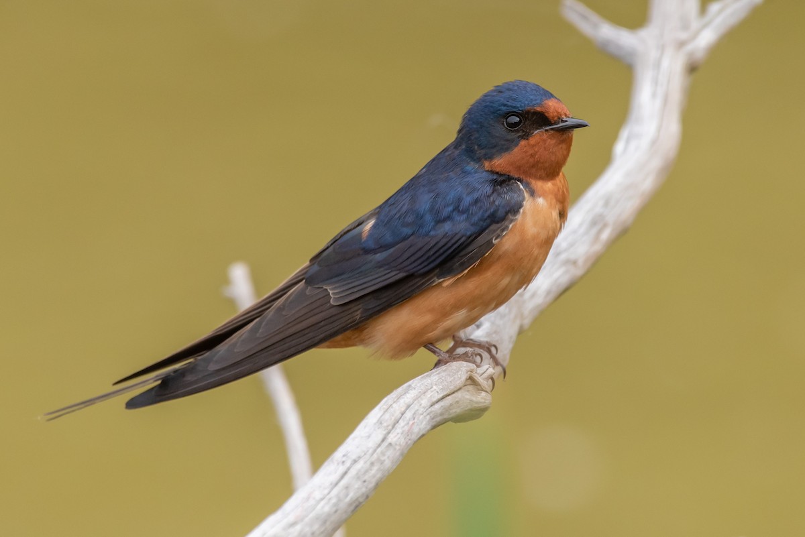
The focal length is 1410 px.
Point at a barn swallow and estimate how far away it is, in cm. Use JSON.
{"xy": [404, 253], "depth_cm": 39.0}
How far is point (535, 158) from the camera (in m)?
0.392
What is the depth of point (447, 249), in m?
0.386
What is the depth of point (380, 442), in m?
0.322
